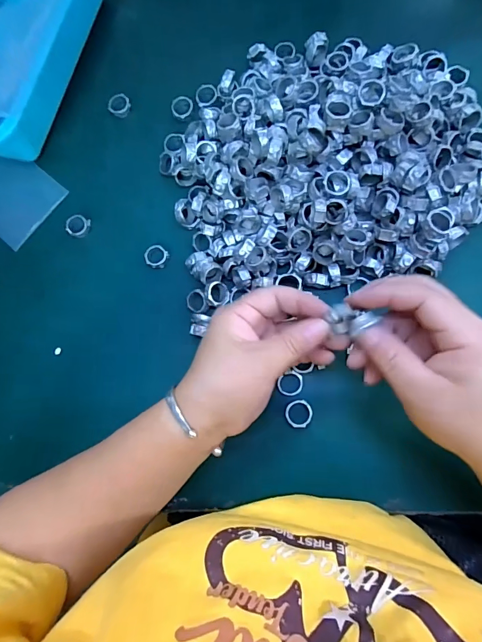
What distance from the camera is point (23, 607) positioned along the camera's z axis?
200mm

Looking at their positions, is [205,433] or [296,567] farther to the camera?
[205,433]

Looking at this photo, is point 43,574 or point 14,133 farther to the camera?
point 14,133

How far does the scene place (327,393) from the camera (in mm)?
325

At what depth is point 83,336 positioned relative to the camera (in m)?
0.368

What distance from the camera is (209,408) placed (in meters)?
0.244

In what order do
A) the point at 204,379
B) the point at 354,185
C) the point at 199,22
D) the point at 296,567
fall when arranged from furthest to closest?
1. the point at 199,22
2. the point at 354,185
3. the point at 204,379
4. the point at 296,567

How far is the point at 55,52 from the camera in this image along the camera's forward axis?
35.2 cm

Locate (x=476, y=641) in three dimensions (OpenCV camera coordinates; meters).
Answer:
(0.107, 0.146, 0.176)

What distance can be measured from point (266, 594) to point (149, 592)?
56 mm

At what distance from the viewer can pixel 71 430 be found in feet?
1.157

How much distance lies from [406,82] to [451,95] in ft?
0.153

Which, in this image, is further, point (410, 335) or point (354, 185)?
point (354, 185)

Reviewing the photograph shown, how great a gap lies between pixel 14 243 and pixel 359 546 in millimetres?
397

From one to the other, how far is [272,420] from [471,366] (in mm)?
165

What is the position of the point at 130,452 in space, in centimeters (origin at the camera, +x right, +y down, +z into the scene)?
(-7.2, 8.6, 25.3)

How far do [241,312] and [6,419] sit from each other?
267 mm

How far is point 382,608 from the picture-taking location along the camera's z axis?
189 mm

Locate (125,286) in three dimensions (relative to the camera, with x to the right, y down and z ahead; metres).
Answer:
(-0.110, -0.033, 0.367)

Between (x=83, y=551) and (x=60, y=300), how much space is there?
0.735ft

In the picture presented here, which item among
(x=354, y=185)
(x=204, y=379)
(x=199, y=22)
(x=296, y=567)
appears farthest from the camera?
(x=199, y=22)

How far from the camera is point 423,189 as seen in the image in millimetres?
314

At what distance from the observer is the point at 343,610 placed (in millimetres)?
189
